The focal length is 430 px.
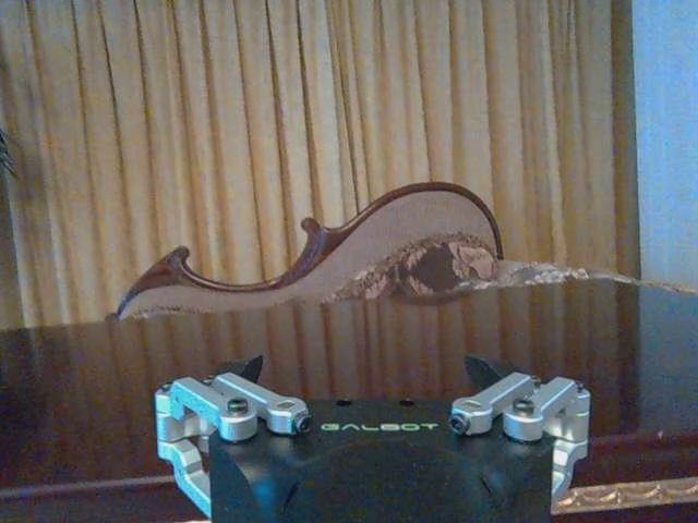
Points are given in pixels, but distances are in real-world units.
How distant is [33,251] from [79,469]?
2.628m

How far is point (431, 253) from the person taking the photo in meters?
1.565

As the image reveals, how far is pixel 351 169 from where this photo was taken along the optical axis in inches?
92.77

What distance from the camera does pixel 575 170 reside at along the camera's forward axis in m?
2.415

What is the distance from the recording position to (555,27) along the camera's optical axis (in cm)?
233.2

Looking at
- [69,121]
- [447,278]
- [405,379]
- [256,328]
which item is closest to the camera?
[405,379]

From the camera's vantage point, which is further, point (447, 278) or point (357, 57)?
point (357, 57)

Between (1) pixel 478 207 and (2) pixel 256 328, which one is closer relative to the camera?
(2) pixel 256 328

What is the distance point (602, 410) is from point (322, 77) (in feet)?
7.552

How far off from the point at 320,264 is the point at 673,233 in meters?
1.505

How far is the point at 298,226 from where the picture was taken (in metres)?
2.327

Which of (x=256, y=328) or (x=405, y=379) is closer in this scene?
(x=405, y=379)

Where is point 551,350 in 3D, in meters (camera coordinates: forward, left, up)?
(0.350, -0.170, -0.071)

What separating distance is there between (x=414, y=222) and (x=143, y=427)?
5.232 ft

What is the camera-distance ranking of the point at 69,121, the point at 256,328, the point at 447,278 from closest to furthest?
the point at 256,328 < the point at 447,278 < the point at 69,121

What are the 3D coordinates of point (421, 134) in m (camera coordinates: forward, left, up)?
(2.348, -0.420, 0.717)

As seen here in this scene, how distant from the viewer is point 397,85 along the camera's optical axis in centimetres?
234.6

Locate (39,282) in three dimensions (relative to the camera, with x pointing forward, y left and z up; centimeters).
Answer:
(234.9, 169.6, -10.1)

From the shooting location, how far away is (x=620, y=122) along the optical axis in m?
2.357

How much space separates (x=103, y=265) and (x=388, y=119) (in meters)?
1.795

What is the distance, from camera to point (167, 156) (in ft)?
7.578

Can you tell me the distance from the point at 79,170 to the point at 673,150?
113.15 inches

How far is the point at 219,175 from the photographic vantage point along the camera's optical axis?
2324 mm
